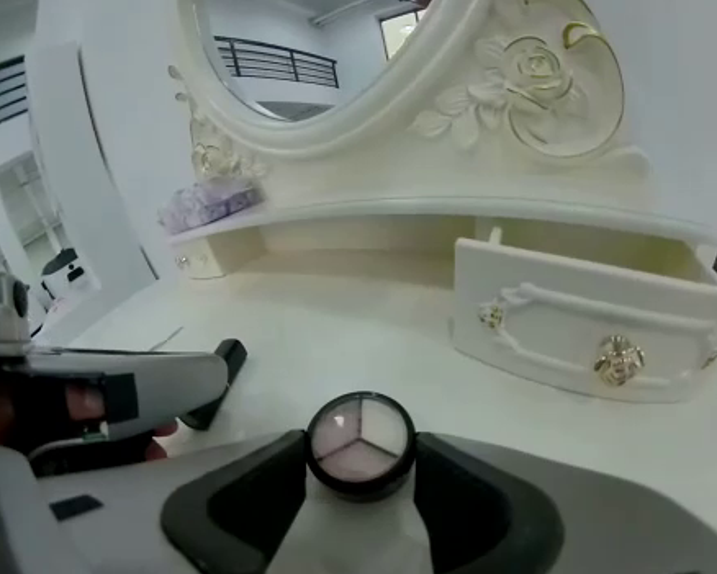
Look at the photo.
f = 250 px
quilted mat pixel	Not in the image
compact position in the image	(359, 447)
the spot at pixel (328, 265) distance from lens (m)	0.329
range to the spot at pixel (347, 177) (m)	0.314
